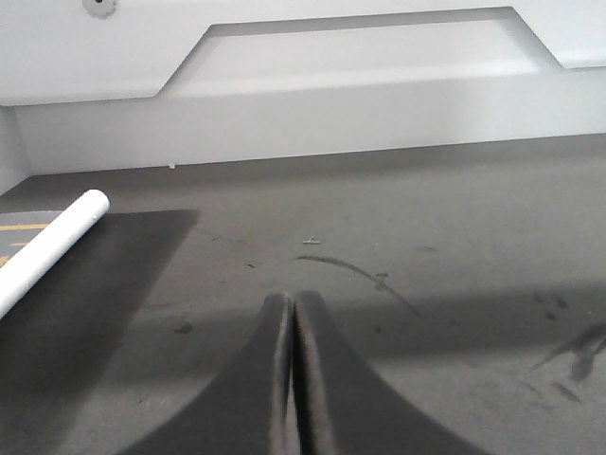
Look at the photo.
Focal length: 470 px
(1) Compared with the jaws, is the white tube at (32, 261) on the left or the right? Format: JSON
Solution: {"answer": "left"}
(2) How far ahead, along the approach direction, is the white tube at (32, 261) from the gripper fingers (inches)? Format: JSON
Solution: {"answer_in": 12.3}
